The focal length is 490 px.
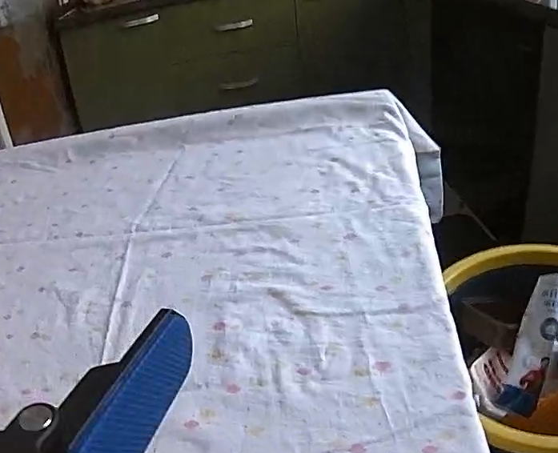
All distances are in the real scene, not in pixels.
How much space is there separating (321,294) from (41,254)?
29.9 cm

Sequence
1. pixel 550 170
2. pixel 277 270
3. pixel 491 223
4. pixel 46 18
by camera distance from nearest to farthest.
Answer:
1. pixel 277 270
2. pixel 550 170
3. pixel 491 223
4. pixel 46 18

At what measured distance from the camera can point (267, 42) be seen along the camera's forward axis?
165.8cm

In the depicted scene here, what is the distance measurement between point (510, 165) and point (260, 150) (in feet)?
2.723

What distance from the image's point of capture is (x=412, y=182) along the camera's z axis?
483 millimetres

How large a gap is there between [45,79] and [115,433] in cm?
168.3

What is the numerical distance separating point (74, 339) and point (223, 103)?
149.6 centimetres

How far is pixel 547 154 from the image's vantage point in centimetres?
95.7

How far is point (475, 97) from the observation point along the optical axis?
123.6 centimetres

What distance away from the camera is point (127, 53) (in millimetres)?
1627

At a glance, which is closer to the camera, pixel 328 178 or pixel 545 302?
pixel 545 302

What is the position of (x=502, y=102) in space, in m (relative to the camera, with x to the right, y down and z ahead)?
(0.547, -0.307, 1.101)

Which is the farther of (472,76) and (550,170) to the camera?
(472,76)

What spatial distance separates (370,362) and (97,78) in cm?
165.5

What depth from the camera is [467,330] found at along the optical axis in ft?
1.387

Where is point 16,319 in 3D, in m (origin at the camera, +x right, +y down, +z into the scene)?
(-0.240, 0.087, 0.394)

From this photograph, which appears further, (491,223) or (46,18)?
(46,18)

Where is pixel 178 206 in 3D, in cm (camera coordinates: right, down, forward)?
(-10.6, -2.0, 50.8)

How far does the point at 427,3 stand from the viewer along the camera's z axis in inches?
55.34

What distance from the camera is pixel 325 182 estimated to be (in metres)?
0.503

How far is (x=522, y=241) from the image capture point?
3.834ft

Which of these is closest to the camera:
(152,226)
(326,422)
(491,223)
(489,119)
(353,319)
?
(326,422)

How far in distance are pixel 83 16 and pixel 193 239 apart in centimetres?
144.8
